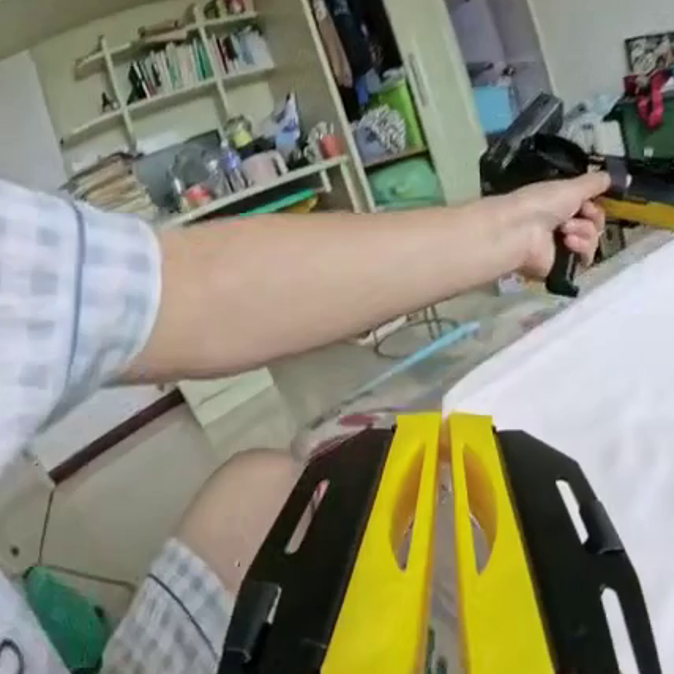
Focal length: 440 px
point (316, 63) vs point (311, 573), which is further away
Answer in a sentence. -> That would be point (316, 63).
How far do you reckon point (390, 117) is from point (198, 78)? Answer in feet. Answer in a sentence. -> It comes to 3.7 ft.
Say whether point (152, 174) is located less than 6 ft from the camera that shot this. -> No.
Is point (485, 138) at less than 20 ft from the camera? -> Yes.
How far is point (198, 78) from me, looking through this camera? Answer in feet. Tell me briefly. -> 7.9 ft, roughly.
